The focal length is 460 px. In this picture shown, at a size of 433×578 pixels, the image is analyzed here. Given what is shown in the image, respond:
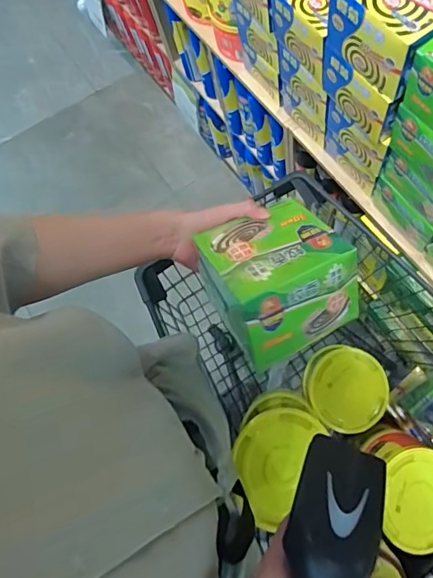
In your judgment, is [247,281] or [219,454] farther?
[219,454]

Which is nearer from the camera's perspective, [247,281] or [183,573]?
[183,573]

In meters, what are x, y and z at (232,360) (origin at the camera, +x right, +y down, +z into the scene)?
(0.046, 0.152, 1.109)

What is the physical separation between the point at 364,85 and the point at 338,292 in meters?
0.30

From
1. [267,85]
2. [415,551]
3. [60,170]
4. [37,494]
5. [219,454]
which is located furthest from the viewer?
[60,170]

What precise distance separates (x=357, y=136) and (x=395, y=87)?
17.9 cm

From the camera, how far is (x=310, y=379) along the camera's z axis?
0.89 m

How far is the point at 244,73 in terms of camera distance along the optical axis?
0.96 metres

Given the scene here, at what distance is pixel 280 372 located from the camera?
1.07 metres

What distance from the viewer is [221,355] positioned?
1114 millimetres

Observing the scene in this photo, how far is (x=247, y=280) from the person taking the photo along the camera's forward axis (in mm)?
456

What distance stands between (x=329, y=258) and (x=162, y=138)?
5.354 feet

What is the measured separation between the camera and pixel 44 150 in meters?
2.05

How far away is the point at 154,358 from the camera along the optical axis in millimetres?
568

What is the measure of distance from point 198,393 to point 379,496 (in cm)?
26.6

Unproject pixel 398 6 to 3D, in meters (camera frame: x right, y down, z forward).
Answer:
(0.206, -0.323, 0.456)

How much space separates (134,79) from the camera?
205.7 centimetres

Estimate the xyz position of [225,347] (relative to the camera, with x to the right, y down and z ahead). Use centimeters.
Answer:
(3.0, 12.6, 112.7)

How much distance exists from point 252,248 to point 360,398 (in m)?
0.48

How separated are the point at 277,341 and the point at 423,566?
0.51 metres

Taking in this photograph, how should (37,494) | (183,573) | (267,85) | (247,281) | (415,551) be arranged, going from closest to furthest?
1. (37,494)
2. (183,573)
3. (247,281)
4. (415,551)
5. (267,85)

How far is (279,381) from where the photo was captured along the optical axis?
1.07 m

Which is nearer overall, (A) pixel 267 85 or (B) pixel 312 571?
(B) pixel 312 571
